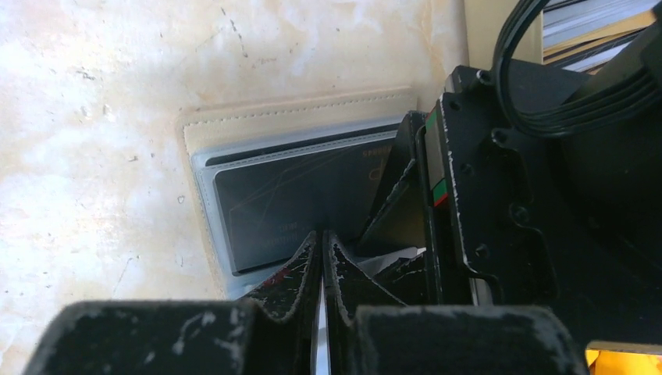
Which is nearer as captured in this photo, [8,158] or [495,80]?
[495,80]

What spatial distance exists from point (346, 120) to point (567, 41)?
0.327ft

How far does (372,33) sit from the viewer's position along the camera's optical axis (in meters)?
0.145

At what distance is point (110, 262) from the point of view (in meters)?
0.132

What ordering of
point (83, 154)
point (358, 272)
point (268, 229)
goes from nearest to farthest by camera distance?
point (358, 272), point (83, 154), point (268, 229)

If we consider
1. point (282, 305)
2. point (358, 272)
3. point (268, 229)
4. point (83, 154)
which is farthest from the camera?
point (268, 229)

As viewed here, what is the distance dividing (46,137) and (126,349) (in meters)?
0.119

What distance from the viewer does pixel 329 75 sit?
5.64 inches

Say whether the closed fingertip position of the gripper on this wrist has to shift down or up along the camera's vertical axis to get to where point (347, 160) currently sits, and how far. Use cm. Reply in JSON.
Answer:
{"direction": "up", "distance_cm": 3.3}

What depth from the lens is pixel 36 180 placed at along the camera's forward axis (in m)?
0.116

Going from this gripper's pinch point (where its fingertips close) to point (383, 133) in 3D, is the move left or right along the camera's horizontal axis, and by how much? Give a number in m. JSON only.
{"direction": "right", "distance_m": 0.028}

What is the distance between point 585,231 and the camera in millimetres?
69

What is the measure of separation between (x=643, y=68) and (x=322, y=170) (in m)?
0.106

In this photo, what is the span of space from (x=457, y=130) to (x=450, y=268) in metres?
0.034

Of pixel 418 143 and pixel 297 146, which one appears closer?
pixel 418 143

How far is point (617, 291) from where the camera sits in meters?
0.064

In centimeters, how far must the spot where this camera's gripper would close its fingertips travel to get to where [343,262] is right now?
4.6

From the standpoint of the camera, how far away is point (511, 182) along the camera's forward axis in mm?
77

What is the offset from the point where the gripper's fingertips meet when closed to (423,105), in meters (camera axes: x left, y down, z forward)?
(-0.049, -0.062, 0.014)

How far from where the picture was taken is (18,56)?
10.6cm

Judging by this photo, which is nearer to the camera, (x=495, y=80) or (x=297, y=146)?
(x=495, y=80)

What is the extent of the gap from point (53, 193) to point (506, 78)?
15.1cm

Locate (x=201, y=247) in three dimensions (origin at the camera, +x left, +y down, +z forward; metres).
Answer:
(0.056, 0.024, 0.144)

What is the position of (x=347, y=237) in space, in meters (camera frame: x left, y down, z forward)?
(-0.008, 0.023, 0.160)

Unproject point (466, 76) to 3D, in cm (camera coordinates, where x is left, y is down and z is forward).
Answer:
(-3.8, -3.2, 9.5)

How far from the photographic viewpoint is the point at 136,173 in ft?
0.417

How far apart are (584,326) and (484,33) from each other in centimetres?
12.6
